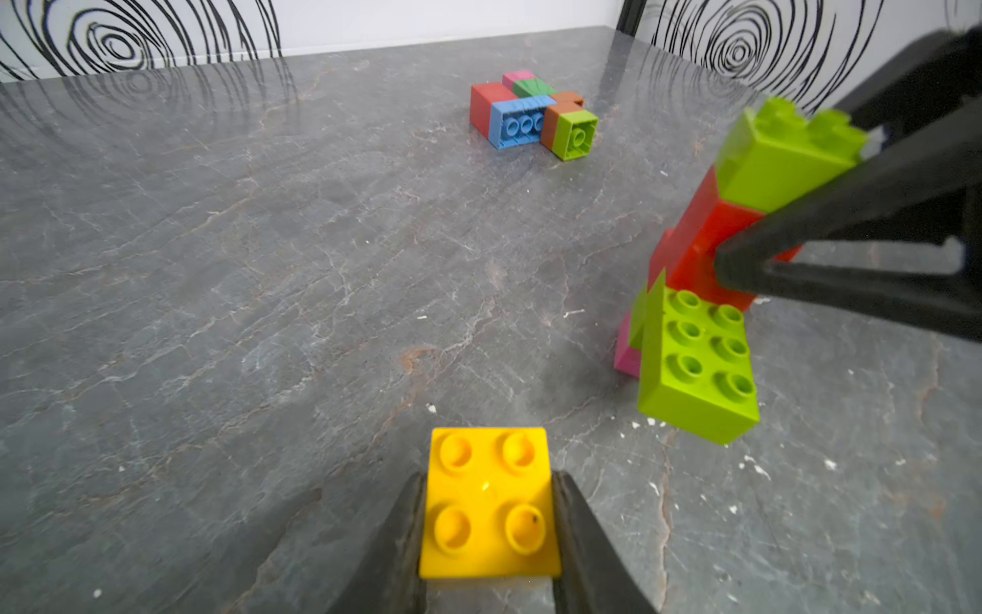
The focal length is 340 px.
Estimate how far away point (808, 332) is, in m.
0.221
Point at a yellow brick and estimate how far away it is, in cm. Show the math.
Pixel: (489, 535)
Edge pixels: (426, 504), (551, 502)
Apparent size = sqrt((551 - 426)^2 + (504 - 502)^2) = 125 px
Real size: about 3.1 cm
Depth = focal length * real size / apparent size = 340 * 3.1 / 125 = 8.4 cm
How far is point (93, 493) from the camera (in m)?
0.132
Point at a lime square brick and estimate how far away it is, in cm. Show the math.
Pixel: (782, 154)
Edge pixels: (761, 108), (807, 192)
Apparent size = sqrt((807 - 761)^2 + (192 - 108)^2) = 96 px
Real size: about 3.0 cm
Depth = focal length * real size / apparent size = 340 * 3.0 / 96 = 10.6 cm
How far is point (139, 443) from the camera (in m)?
0.144
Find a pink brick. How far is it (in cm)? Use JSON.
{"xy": [625, 354], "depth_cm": 17.6}
